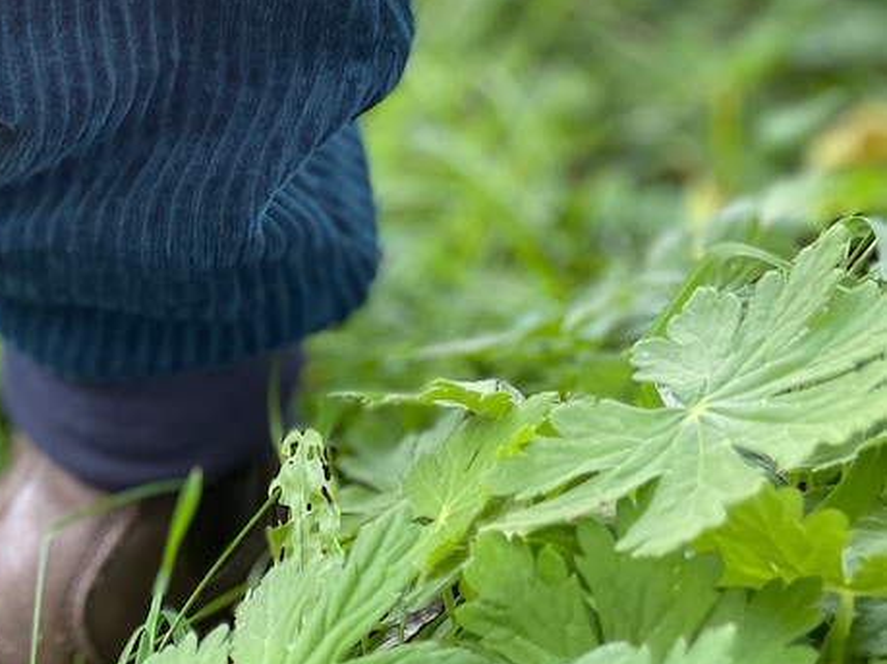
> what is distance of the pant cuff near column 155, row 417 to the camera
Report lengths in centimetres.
54.4
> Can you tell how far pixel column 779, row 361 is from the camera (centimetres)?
42.8
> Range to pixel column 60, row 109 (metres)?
0.474
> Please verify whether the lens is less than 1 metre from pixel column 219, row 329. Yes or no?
Yes
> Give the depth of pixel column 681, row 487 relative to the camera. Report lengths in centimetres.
41.2
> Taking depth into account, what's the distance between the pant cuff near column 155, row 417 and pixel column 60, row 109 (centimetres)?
9.7
